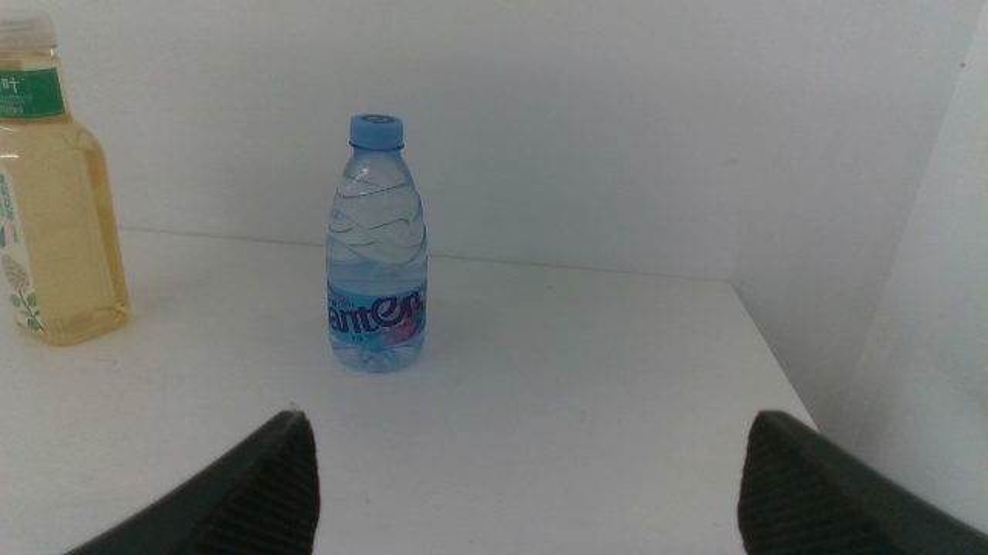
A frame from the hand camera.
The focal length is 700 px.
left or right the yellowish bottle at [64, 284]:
left
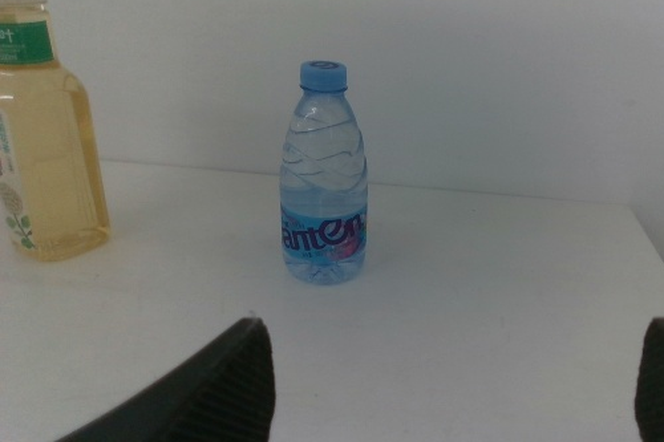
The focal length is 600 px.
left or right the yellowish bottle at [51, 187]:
left
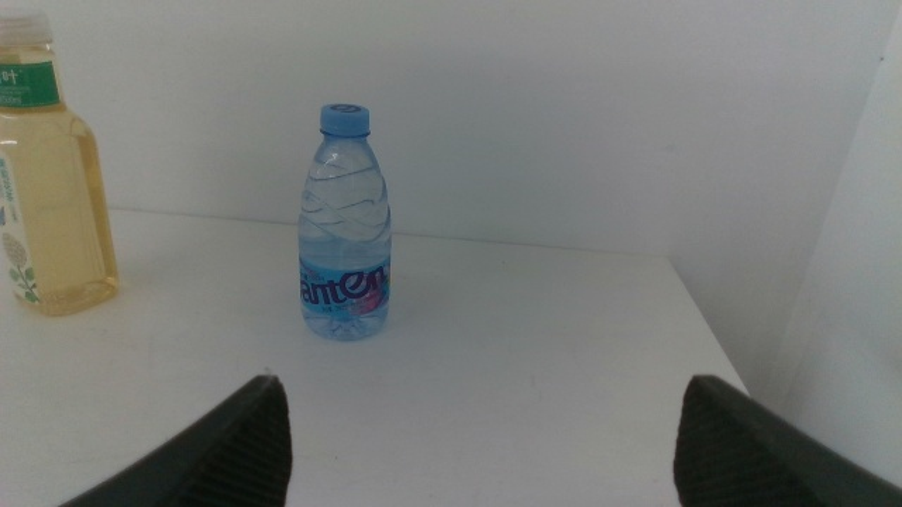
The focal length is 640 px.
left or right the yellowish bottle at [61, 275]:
left
